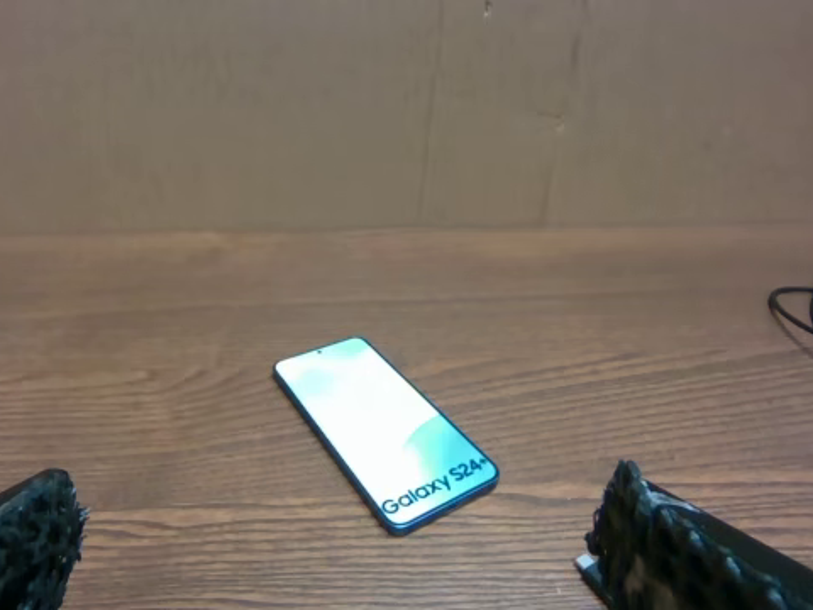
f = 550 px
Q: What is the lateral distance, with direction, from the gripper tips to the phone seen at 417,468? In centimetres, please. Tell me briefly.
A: I'd say 3.9 cm right.
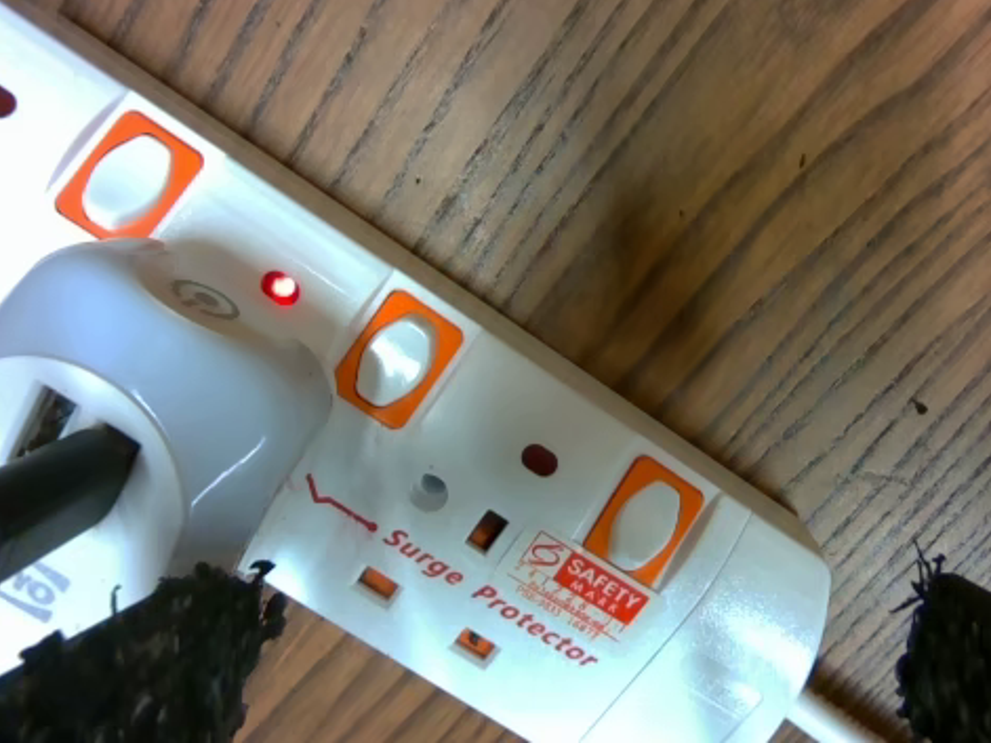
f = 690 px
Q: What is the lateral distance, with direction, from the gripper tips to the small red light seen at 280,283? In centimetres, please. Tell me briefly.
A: I'd say 5.4 cm left.
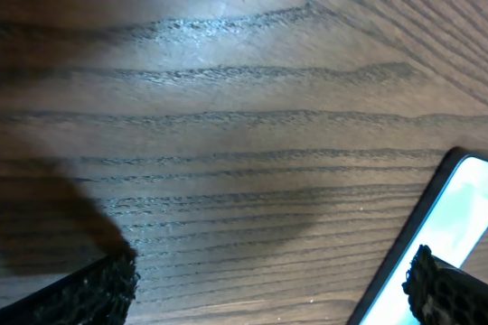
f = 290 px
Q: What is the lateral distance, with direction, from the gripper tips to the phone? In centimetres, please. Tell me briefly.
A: I'd say 11.0 cm right.
